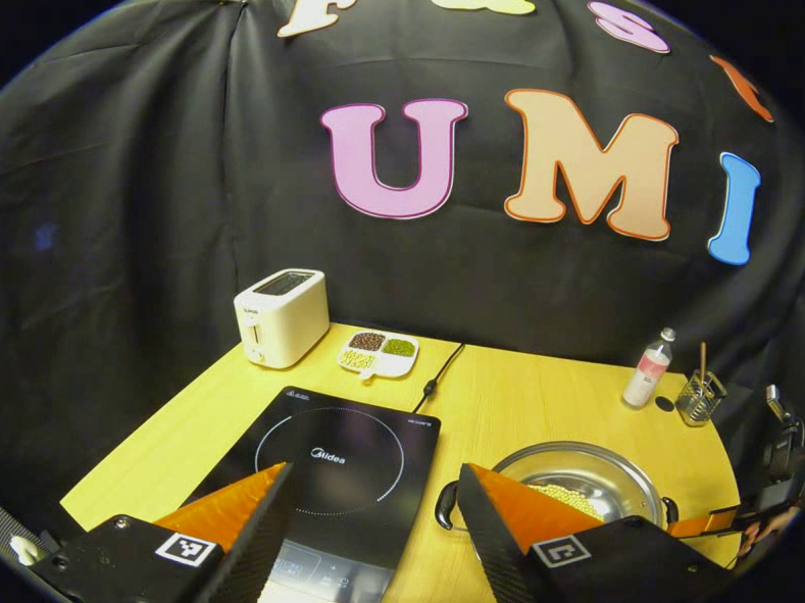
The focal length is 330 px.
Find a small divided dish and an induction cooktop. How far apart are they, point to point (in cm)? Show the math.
Small divided dish: pixel (381, 352), depth ≈ 66.3 cm
Induction cooktop: pixel (358, 446), depth ≈ 40.1 cm
Gap in the image plane ≈ 12.6 cm
Depth gap = 66.3 − 40.1 = 26.2 cm
Total distance = √(gap in the image plane² + depth gap²) = √(12.6² + 26.2²) = 29.1 cm
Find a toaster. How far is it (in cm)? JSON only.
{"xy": [281, 306], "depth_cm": 56.7}
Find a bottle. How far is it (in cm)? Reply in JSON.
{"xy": [657, 354], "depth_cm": 41.9}
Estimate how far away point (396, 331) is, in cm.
75.6
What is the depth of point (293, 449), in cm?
38.9
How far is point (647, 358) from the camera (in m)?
0.436
